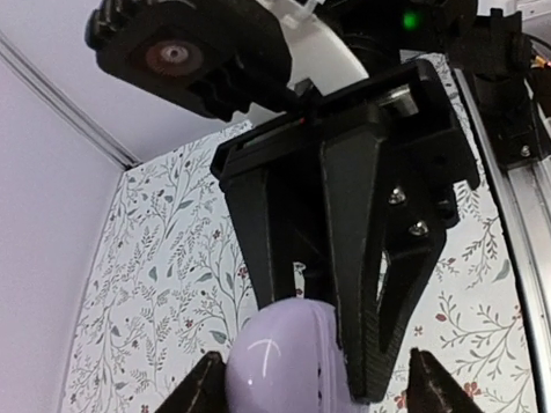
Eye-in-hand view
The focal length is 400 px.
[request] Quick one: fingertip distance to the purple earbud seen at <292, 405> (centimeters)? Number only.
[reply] 1.3
